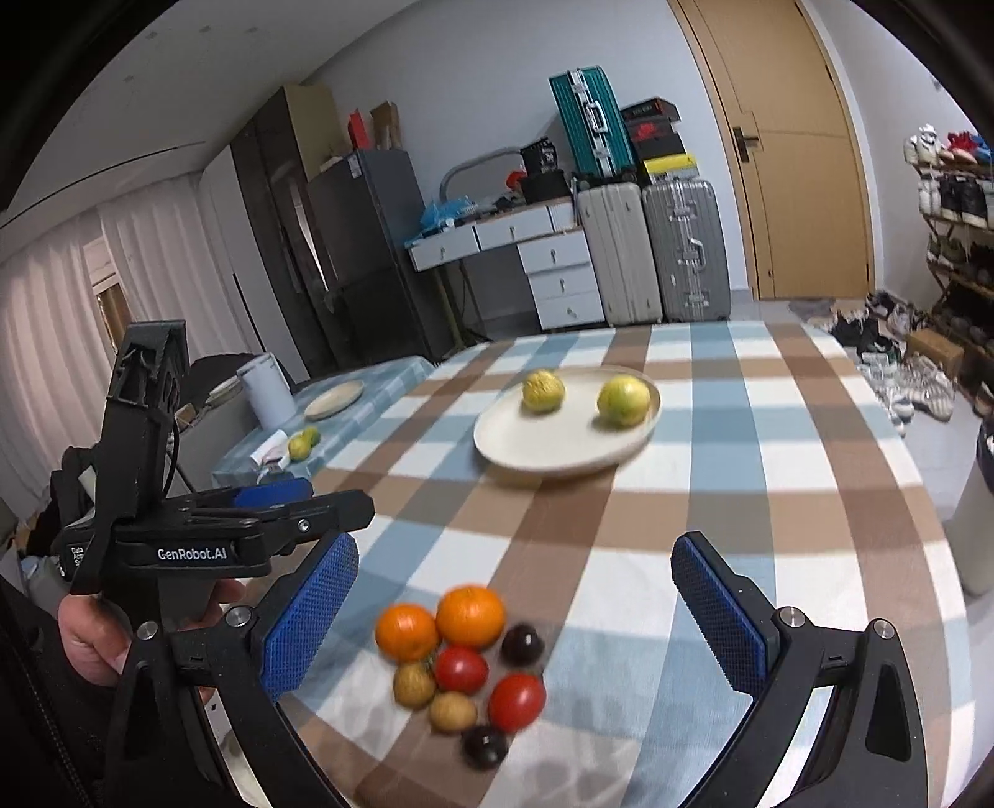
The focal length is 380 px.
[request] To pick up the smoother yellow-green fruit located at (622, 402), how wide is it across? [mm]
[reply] 50
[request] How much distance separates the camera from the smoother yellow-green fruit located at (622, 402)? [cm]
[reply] 35
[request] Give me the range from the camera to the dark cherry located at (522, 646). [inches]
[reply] 7
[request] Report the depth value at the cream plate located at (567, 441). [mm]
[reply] 383
